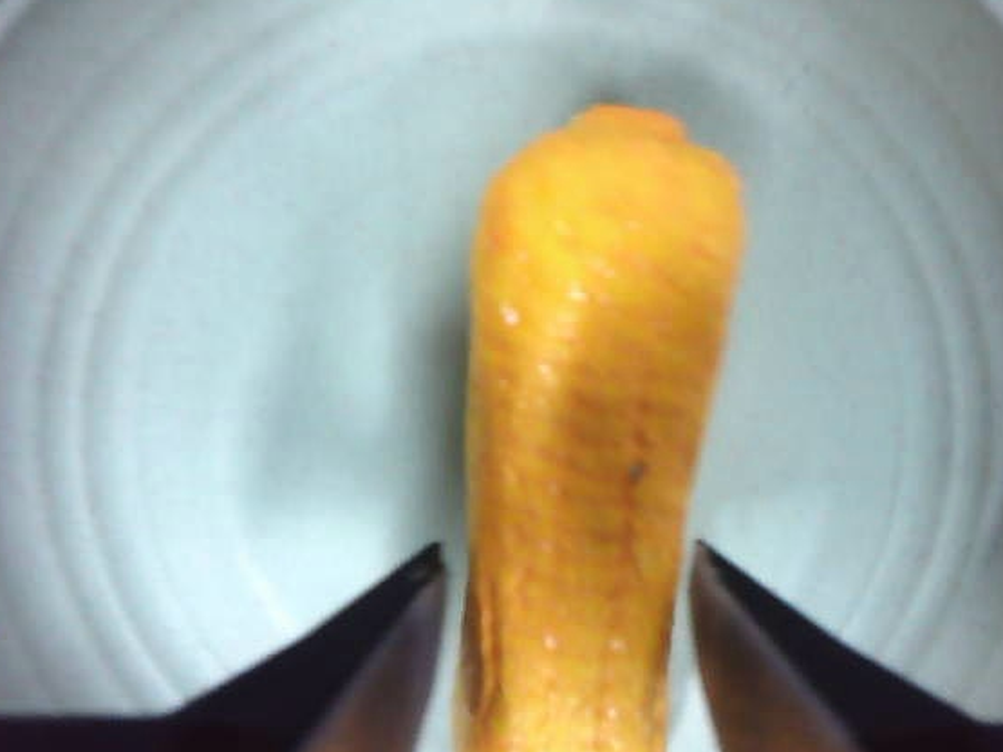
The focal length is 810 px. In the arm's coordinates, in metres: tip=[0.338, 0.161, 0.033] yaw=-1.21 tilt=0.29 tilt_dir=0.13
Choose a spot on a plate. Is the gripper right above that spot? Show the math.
Plate: at (237, 169)
Going straight down, the gripper lands at: (570, 563)
Error right in the image ≈ -0.055 m
Error up in the image ≈ 0.064 m
Image right, in the arm's axes = (cos(yaw), sin(yaw)) = (cos(-1.21), sin(-1.21)) = (0.353, -0.936)
Image up, in the arm's axes = (-sin(yaw), cos(yaw)) = (0.936, 0.353)
Move = error right × image right + error up × image up = -0.055 × (0.353, -0.936) + 0.064 × (0.936, 0.353) = (0.040, 0.074) m
Target = tip + move = (0.338, 0.161) + (0.040, 0.074) = (0.378, 0.235) m
Length of the move = √(0.040² + 0.074²) = 0.084 m
Lined up (within 0.02 m)? 0.084 ≥ 0.02, so no
